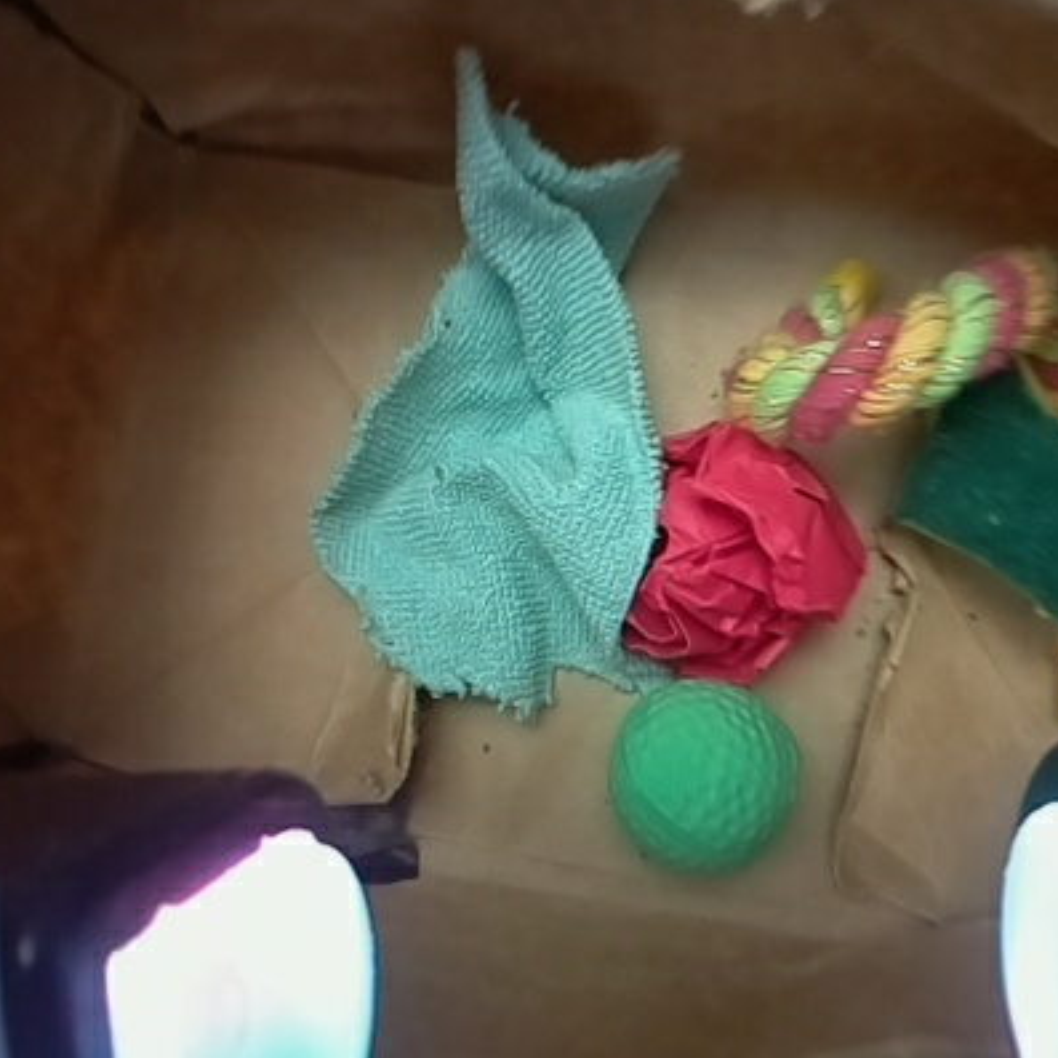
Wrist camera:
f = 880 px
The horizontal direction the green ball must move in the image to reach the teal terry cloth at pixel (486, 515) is left.
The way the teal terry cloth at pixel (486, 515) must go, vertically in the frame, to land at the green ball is down.
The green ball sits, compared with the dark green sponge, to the left in the photo.
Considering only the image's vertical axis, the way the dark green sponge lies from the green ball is up.
